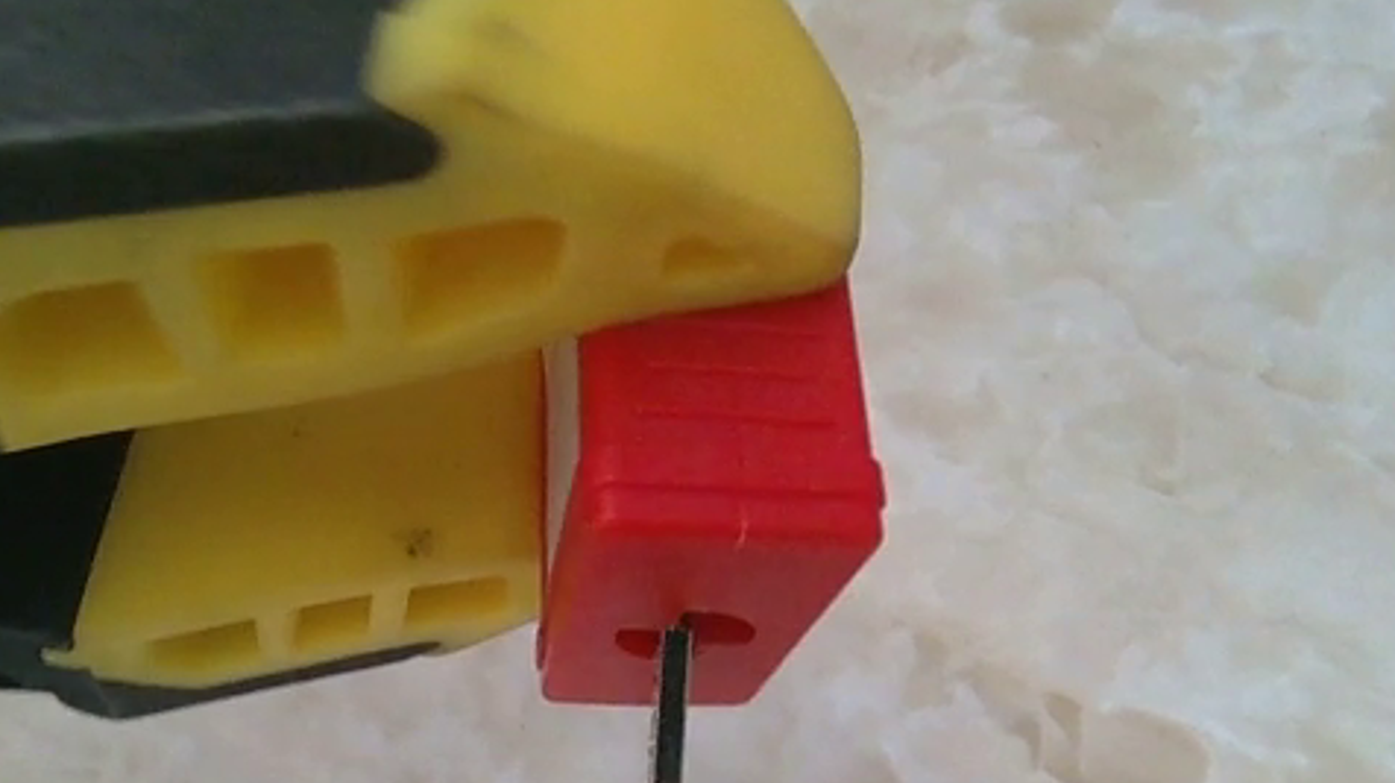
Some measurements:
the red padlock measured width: 2.1cm
